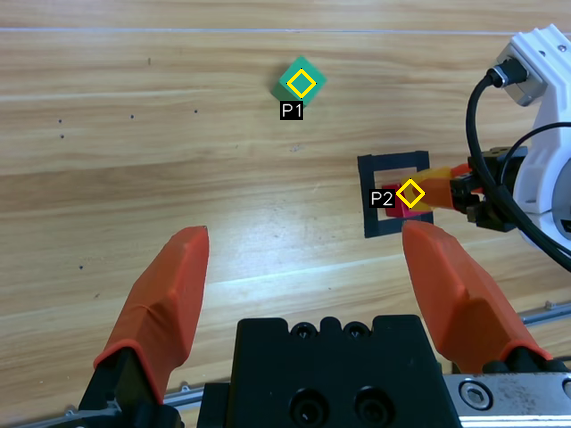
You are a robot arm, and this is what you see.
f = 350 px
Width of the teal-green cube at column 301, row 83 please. around 0.054 m
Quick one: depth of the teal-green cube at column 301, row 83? around 0.374 m
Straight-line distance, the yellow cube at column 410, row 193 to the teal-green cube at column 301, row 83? around 0.171 m
